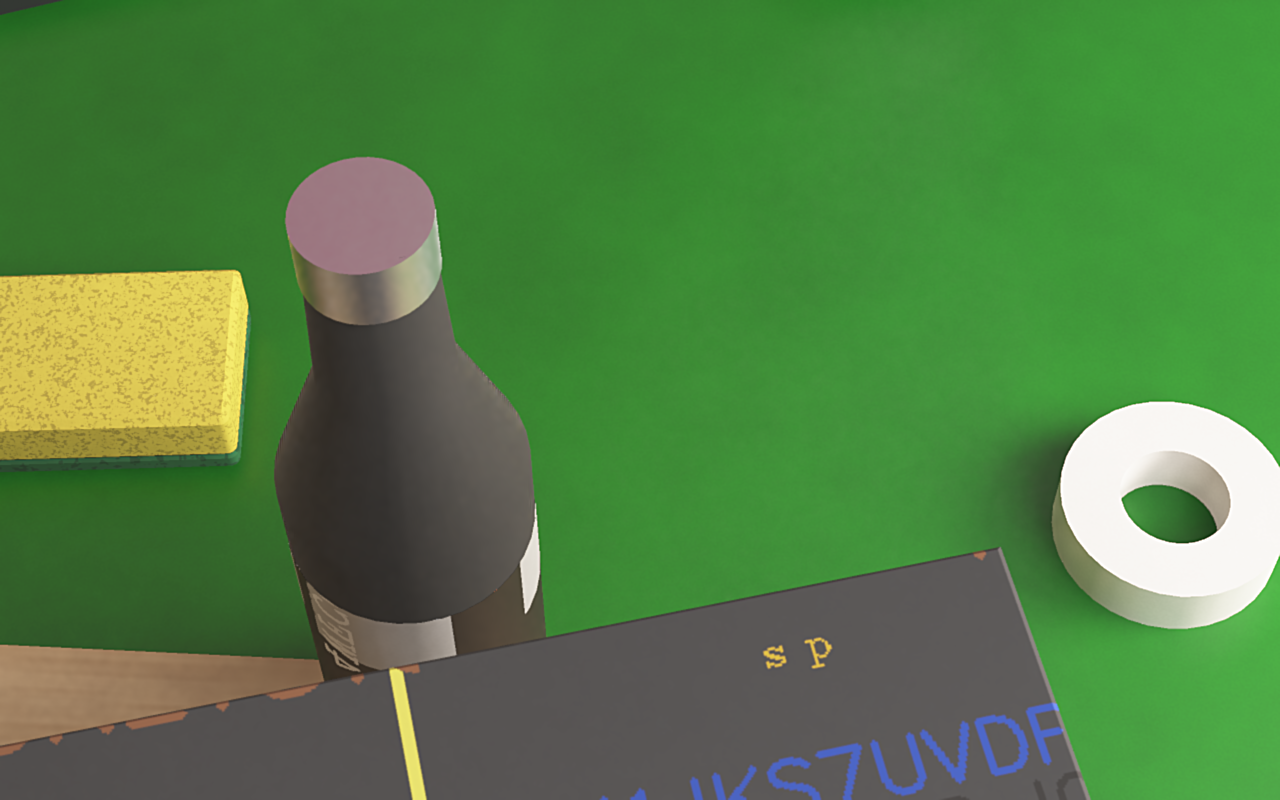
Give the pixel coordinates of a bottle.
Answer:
(398, 442)

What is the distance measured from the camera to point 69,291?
71.7cm

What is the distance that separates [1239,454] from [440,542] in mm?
274

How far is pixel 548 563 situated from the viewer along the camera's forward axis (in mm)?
692

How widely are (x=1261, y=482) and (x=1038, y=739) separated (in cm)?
35.9

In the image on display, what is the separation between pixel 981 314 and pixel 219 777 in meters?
0.44

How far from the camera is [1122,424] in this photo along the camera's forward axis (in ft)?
2.28

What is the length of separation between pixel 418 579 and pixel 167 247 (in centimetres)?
26.4

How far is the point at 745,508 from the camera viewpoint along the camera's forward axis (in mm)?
702

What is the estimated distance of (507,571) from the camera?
554 millimetres

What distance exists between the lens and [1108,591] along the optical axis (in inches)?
26.58

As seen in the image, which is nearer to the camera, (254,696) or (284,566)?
(254,696)

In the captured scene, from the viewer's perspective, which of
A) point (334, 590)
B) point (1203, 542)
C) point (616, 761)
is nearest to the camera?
point (616, 761)

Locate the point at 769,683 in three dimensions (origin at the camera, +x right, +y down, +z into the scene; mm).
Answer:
(19, 43, 352)

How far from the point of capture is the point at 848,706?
350 mm

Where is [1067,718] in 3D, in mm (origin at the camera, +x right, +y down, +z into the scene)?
(121, 90, 662)

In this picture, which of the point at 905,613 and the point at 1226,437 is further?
the point at 1226,437

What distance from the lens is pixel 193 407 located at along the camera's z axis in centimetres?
69.3
